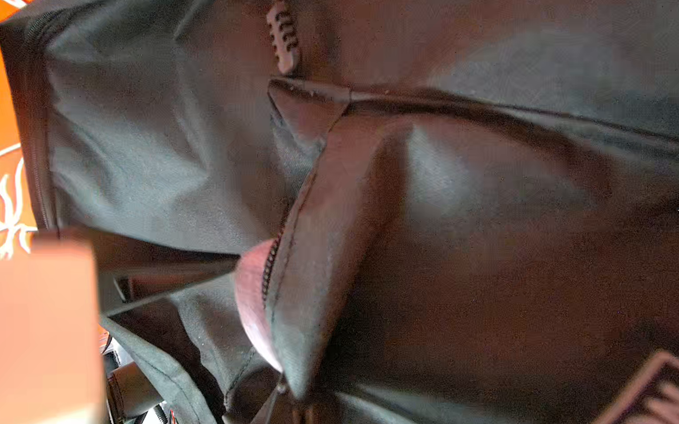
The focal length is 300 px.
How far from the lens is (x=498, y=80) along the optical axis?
8.2cm

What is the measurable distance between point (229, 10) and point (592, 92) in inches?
6.12

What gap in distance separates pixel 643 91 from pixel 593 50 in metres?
0.013

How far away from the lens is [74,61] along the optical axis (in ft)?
0.572

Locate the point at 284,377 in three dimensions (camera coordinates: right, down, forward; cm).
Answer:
(-1.6, 4.4, 8.5)

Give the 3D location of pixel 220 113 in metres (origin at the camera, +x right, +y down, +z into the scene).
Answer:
(-0.065, -0.051, 0.155)

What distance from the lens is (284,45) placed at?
12.9 cm

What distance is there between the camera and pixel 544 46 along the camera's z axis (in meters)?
0.076

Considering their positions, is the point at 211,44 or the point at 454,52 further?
the point at 211,44

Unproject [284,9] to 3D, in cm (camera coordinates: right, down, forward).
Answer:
(-2.5, -8.5, 13.0)

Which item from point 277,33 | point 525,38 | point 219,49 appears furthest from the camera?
point 219,49

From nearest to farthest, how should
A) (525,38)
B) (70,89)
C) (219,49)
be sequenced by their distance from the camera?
(525,38) → (219,49) → (70,89)

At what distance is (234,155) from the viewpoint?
0.507 ft

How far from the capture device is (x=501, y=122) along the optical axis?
0.083 metres

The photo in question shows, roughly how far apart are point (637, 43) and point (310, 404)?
10.3cm

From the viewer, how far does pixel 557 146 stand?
7.8 centimetres

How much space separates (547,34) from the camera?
7.5 centimetres

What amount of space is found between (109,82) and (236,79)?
9.7 centimetres

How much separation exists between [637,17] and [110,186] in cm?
23.6

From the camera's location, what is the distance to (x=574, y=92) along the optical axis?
7.6 centimetres

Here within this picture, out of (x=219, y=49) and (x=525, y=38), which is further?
(x=219, y=49)

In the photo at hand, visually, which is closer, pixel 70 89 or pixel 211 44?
pixel 211 44

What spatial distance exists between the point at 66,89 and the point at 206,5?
0.369 ft
